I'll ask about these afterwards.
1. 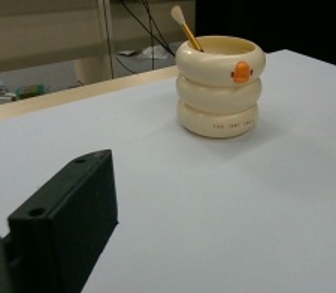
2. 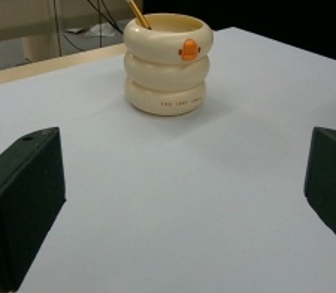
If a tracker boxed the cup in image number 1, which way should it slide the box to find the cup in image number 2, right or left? Left
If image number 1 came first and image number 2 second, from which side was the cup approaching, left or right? Right
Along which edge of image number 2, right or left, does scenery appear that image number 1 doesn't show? Right
